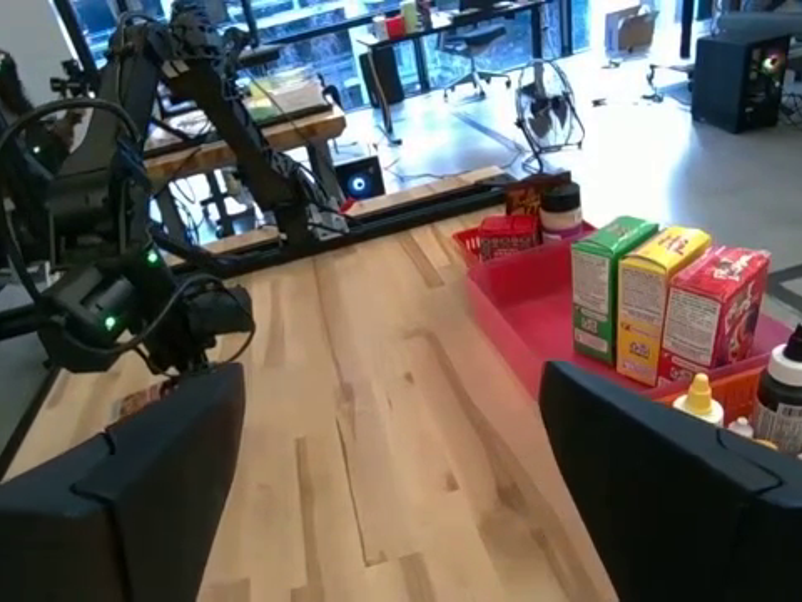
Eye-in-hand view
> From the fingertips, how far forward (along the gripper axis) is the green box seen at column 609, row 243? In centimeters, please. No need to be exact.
36 cm
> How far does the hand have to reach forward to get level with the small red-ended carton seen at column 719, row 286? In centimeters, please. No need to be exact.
27 cm
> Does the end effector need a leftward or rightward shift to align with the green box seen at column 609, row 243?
Right
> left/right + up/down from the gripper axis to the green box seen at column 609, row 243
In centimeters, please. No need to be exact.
Right 21 cm; down 7 cm
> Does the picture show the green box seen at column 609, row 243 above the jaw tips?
Yes
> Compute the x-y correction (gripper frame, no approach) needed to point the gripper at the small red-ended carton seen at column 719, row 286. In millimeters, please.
Right 253 mm; down 74 mm
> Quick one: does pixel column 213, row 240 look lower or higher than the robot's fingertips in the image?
Higher
